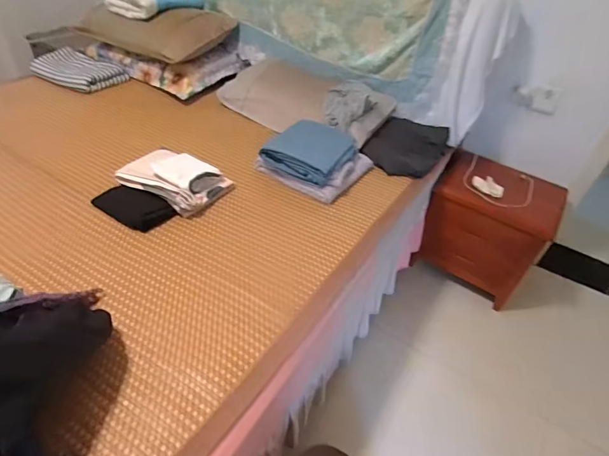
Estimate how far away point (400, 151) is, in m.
1.472
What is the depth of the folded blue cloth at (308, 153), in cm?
133.6
